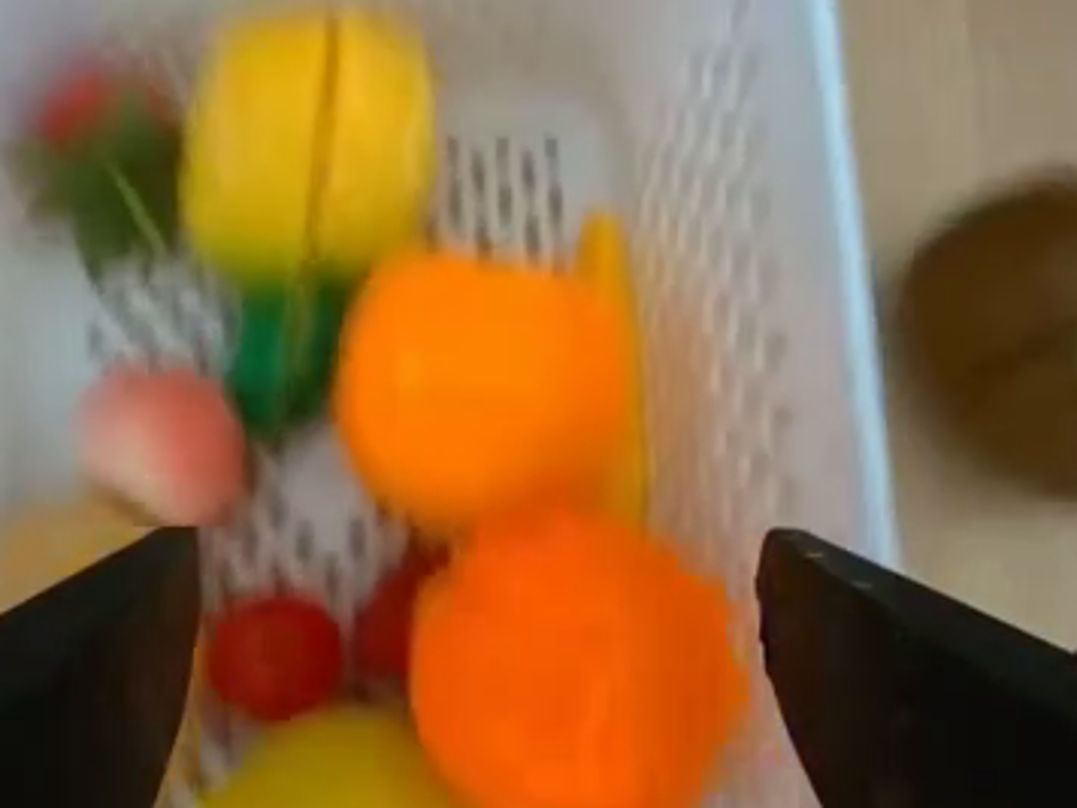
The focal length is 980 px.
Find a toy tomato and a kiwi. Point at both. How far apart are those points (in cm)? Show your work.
Toy tomato: pixel (276, 661), depth: about 17.4 cm
Kiwi: pixel (1075, 346), depth: about 16.6 cm
Difference across the image: about 14.8 cm
Depth difference = 17.4 - 16.6 = 0.8 cm
Straight-line distance = sqrt(difference across the image^2 + depth difference^2) = sqrt(14.8^2 + 0.8^2) = 14.8 cm
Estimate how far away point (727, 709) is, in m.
0.141
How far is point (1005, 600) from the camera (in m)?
0.192
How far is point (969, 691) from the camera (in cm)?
7.2
